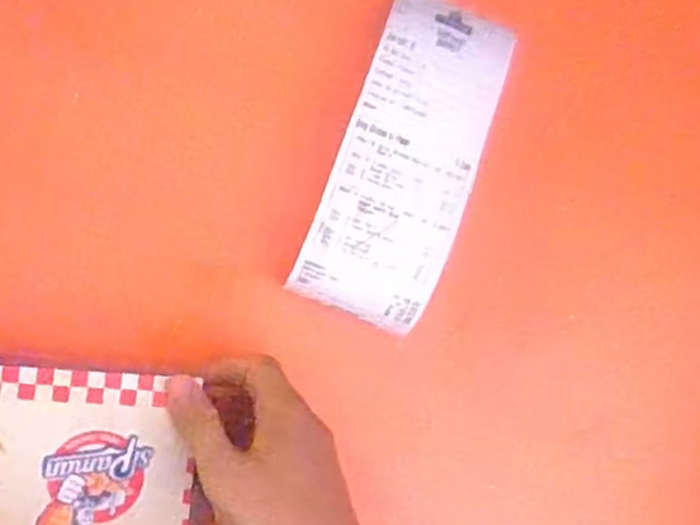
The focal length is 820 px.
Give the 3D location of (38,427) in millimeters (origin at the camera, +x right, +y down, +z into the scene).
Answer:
(-157, 84, 401)

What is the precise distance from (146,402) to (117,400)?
0.015 m

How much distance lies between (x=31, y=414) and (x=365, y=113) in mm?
247

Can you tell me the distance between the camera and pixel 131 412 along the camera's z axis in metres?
0.415

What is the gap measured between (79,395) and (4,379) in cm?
3.7

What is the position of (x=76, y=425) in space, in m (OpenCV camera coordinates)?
(-0.140, 0.083, 0.407)

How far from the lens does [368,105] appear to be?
0.479 meters

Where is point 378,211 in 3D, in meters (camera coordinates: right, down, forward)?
(0.016, -0.029, 0.470)

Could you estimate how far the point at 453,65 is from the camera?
1.634ft

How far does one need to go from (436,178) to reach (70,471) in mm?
258

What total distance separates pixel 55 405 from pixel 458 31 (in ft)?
1.045

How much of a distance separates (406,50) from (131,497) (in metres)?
0.297

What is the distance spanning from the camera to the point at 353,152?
472 millimetres

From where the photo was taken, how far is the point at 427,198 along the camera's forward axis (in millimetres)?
477

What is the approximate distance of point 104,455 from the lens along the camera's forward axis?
411mm

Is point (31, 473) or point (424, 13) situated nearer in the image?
point (31, 473)

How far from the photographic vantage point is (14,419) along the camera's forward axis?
39.7cm

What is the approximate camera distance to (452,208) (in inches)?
18.79

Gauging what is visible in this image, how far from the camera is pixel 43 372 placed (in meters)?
0.402
